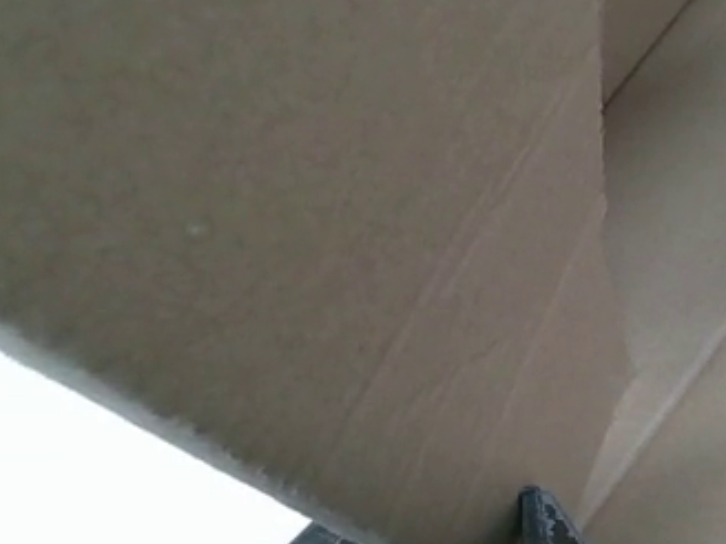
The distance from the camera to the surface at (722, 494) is 16.3 cm.
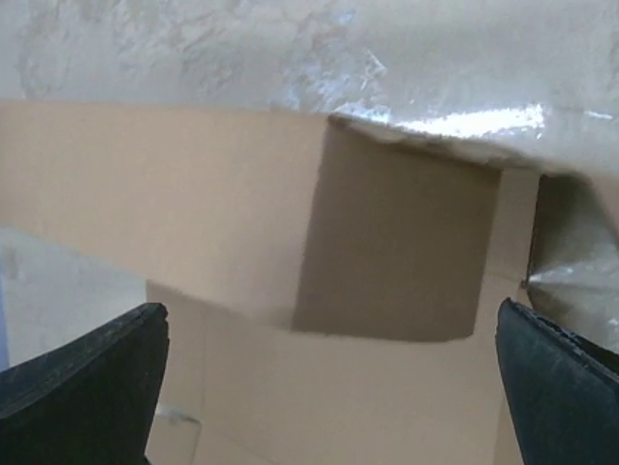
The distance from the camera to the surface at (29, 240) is 67.2 cm.
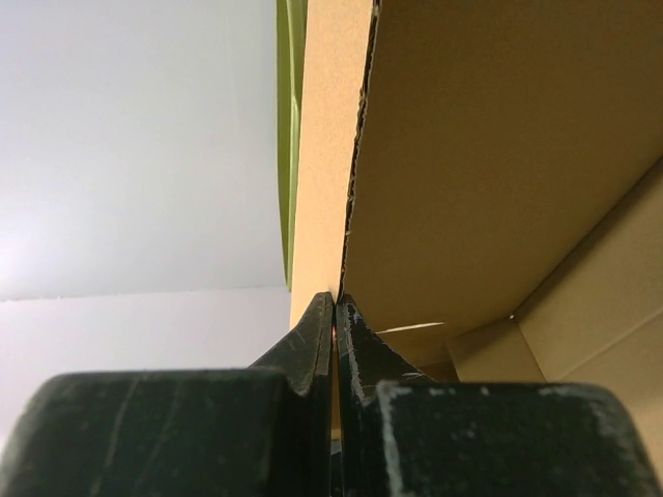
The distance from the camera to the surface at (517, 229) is 21.0 cm.
